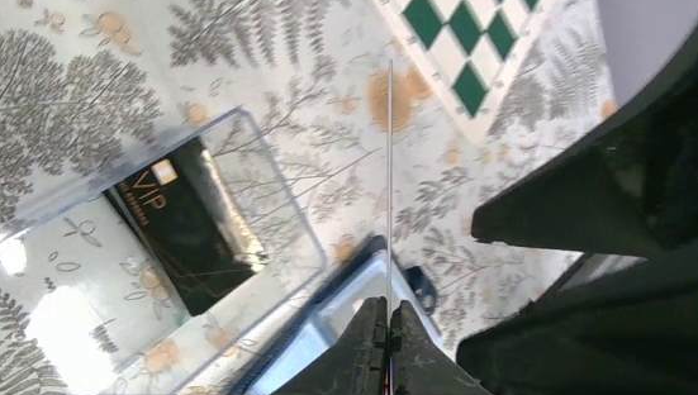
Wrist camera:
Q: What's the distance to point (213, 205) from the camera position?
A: 31.1 cm.
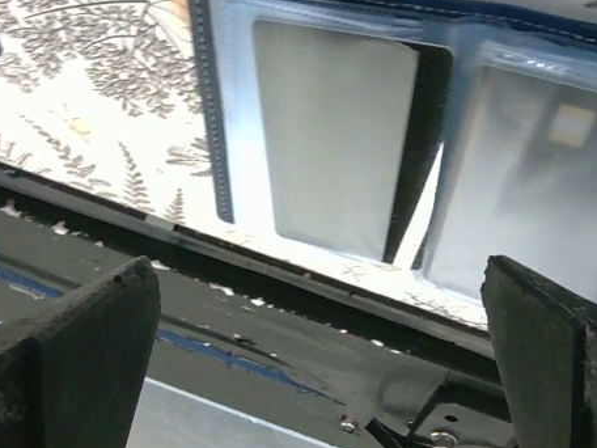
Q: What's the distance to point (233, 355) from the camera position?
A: 30.8 cm.
